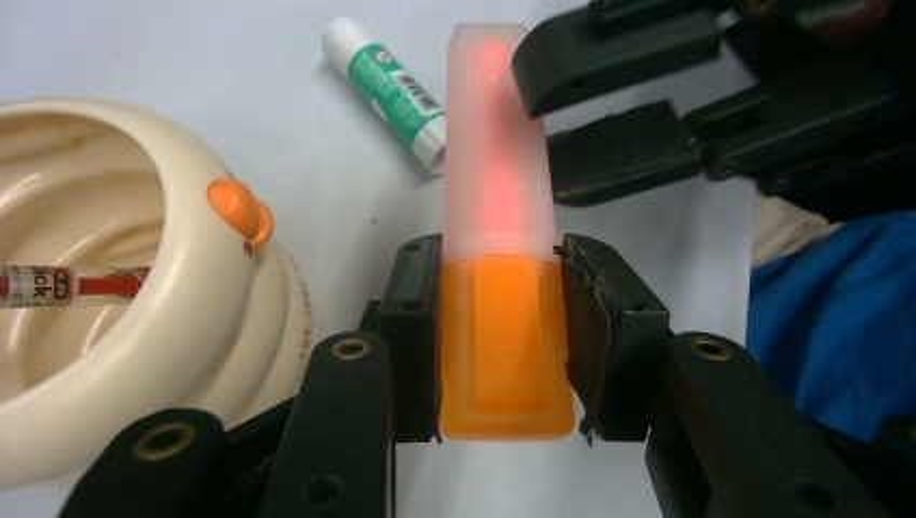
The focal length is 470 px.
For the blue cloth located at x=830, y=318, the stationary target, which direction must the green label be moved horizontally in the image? right
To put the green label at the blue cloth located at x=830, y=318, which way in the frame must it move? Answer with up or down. down
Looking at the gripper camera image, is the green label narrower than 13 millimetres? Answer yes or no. No
